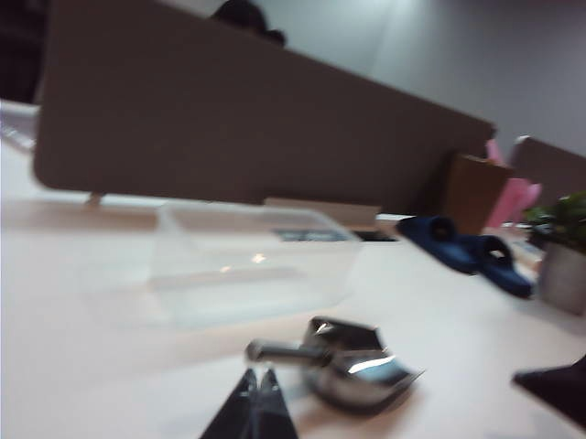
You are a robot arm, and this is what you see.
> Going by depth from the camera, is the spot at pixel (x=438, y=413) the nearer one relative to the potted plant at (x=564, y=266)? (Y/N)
Y
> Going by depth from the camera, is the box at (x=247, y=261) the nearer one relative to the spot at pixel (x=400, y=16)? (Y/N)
Y
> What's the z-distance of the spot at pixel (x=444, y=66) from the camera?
Around 380.1 centimetres
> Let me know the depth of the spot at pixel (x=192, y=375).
Around 41.7 centimetres
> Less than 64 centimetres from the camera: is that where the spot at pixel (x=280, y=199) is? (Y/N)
N
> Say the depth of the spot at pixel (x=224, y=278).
Around 47.5 centimetres
